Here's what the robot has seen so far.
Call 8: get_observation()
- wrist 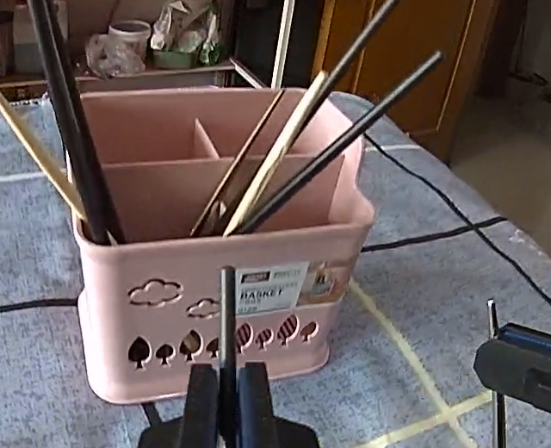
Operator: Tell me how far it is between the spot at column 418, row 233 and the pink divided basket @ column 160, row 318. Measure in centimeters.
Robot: 27.7 cm.
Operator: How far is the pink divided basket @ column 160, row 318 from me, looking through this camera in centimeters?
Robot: 25.2 cm.
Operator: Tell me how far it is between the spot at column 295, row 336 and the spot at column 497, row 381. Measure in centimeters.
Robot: 15.5 cm.
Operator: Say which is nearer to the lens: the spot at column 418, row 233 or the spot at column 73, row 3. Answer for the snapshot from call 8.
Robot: The spot at column 418, row 233.
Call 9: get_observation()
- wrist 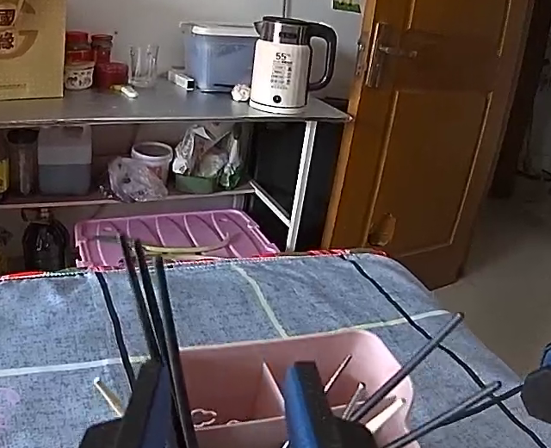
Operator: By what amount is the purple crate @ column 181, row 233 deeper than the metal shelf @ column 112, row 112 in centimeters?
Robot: 34.1 cm.
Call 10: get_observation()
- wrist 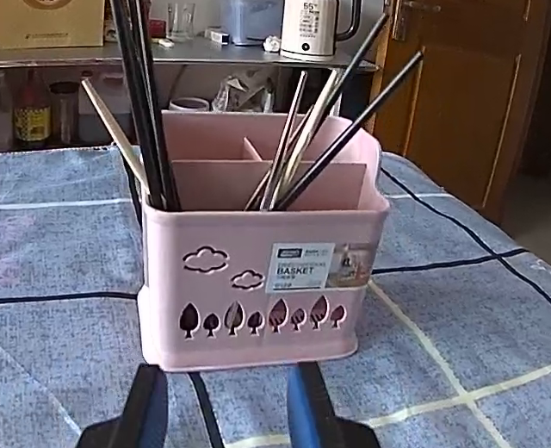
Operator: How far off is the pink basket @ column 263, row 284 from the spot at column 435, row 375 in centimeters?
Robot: 14.0 cm.
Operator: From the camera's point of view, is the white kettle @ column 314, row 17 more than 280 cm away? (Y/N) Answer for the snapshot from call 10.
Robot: N.
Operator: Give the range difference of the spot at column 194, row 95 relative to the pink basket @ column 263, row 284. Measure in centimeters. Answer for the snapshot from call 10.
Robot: 142.1 cm.
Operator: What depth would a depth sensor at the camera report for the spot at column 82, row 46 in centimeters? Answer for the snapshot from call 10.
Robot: 131.1 cm.
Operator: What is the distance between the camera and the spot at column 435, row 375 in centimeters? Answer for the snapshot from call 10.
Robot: 34.6 cm.
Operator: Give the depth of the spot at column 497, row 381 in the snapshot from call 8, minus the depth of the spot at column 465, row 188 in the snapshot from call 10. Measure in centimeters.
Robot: -173.9 cm.
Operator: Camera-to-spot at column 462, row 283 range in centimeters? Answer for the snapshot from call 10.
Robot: 46.4 cm.
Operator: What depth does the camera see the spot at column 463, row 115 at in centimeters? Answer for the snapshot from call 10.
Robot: 171.3 cm.
